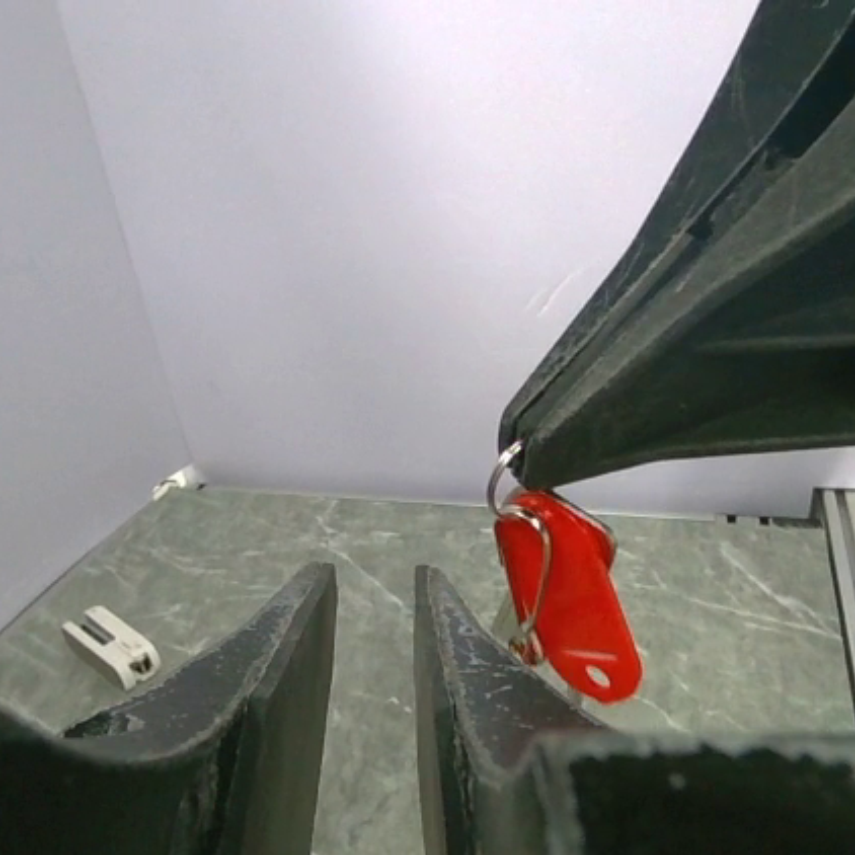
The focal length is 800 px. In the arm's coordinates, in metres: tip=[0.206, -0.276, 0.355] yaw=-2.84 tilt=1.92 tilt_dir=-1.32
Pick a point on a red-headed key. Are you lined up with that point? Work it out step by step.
Red-headed key: at (580, 614)
Where the gripper would land, going straight down: below the picture
Gap right in the picture ≈ 0.030 m
Gap up in the picture ≈ -0.003 m
Picture right, in the arm's axes = (cos(yaw), sin(yaw)) = (cos(-2.84), sin(-2.84)) = (-0.955, -0.297)
Picture up, in the arm's axes = (-sin(yaw), cos(yaw)) = (0.297, -0.955)
Move = gap right × picture right + gap up × picture up = 0.030 × (-0.955, -0.297) + (-0.003) × (0.297, -0.955) = (-0.030, -0.006) m
New position = tip + move = (0.206, -0.276) + (-0.030, -0.006) = (0.176, -0.282) m
Distance to move = √((-0.030)² + (-0.006)²) = 0.031 m
Lined up (within 0.02 m)? 0.031 ≥ 0.02, so no
